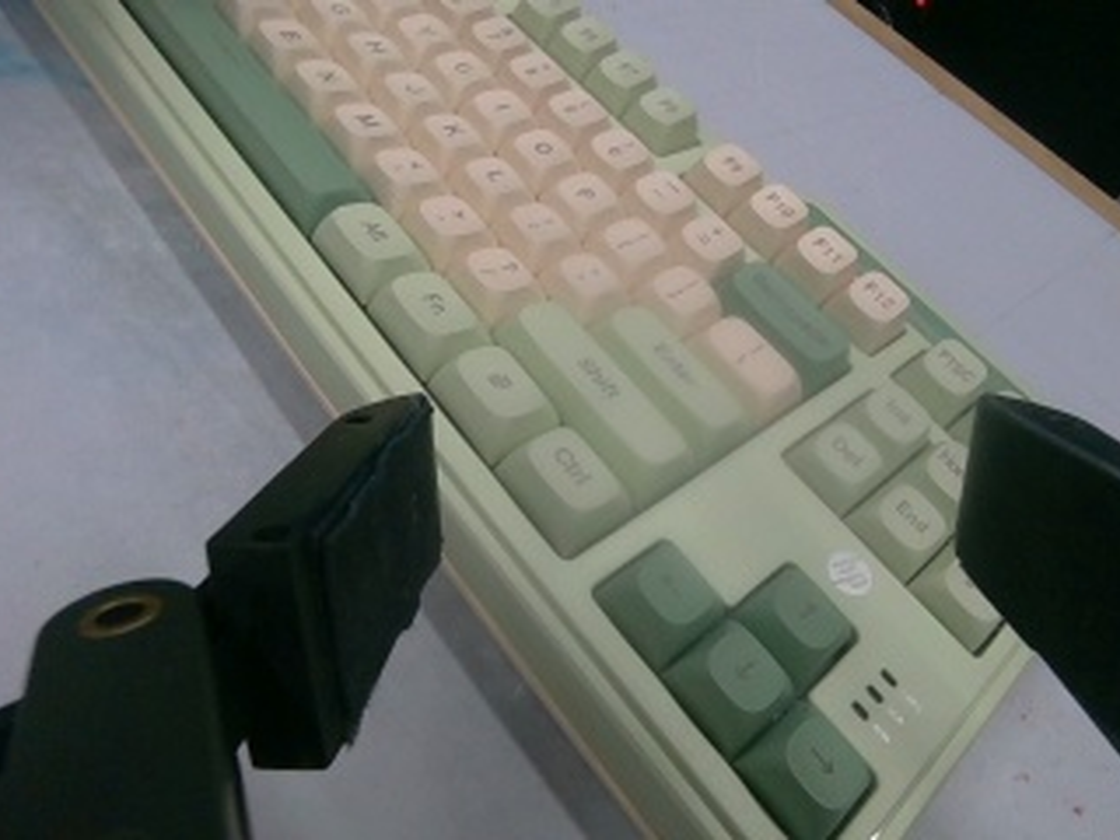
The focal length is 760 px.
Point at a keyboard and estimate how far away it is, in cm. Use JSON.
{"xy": [474, 201], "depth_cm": 18.6}
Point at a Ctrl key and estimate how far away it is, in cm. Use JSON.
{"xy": [561, 481], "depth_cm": 14.3}
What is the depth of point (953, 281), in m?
0.297
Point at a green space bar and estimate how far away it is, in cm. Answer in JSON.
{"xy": [288, 148], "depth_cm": 17.3}
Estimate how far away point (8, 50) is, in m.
0.201
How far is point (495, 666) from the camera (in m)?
0.146
